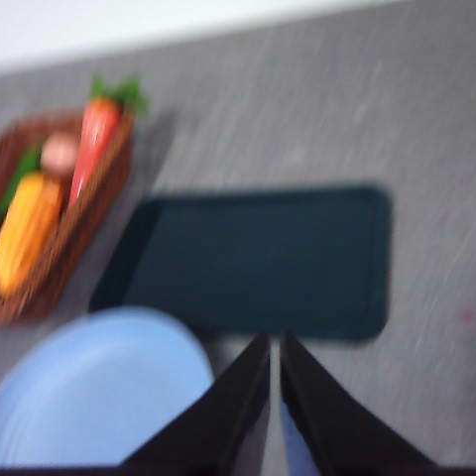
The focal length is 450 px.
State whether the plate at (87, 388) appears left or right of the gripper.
Left.

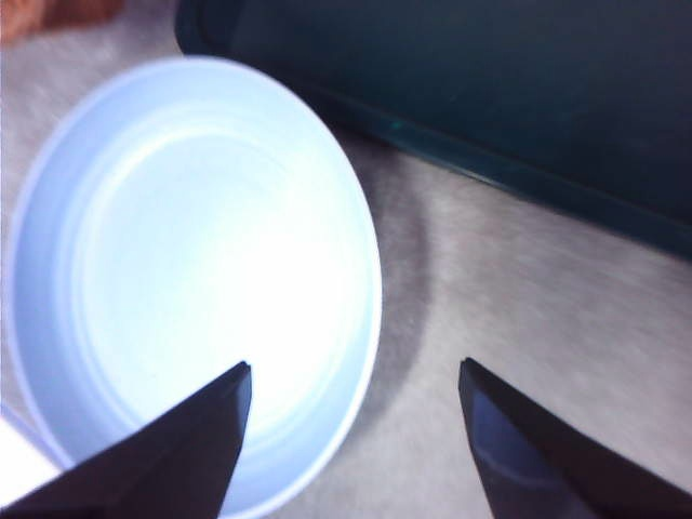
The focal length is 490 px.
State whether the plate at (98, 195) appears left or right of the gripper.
Left.

